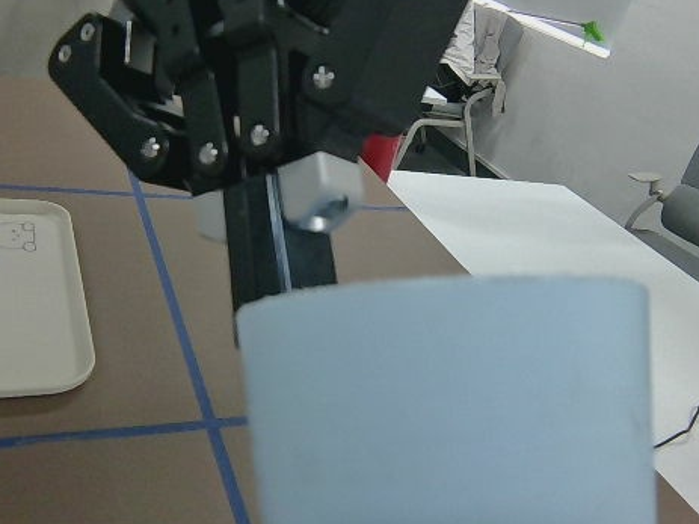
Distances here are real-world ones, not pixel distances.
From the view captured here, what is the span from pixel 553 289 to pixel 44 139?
96.0 cm

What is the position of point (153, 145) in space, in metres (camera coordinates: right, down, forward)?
(-0.055, -0.033, 0.195)

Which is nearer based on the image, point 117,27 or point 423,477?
point 423,477

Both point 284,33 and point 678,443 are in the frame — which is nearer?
point 284,33

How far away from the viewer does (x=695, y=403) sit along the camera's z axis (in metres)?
0.989

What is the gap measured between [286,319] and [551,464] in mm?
49

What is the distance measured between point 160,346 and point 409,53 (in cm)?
52.2

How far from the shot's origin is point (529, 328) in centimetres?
11.1

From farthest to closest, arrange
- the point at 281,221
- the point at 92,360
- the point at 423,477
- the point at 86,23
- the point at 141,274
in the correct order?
1. the point at 141,274
2. the point at 92,360
3. the point at 86,23
4. the point at 281,221
5. the point at 423,477

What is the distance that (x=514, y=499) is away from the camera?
4.40 inches

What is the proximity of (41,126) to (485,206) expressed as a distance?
858 millimetres

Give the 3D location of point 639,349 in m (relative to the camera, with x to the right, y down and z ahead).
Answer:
(0.051, 0.015, 0.123)

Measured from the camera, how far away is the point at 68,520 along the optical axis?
1.522ft

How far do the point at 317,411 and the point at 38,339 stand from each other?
550mm

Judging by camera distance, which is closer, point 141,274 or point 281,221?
point 281,221

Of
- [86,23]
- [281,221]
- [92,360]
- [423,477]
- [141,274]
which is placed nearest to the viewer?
[423,477]

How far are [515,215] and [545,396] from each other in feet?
4.521

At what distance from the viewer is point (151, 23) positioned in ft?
0.638

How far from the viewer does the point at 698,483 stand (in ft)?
2.748

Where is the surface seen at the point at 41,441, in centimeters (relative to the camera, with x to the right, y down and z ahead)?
(-22.2, 12.9, 51.2)

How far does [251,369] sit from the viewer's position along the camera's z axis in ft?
0.434

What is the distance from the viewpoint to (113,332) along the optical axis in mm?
636

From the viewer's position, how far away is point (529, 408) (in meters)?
0.111
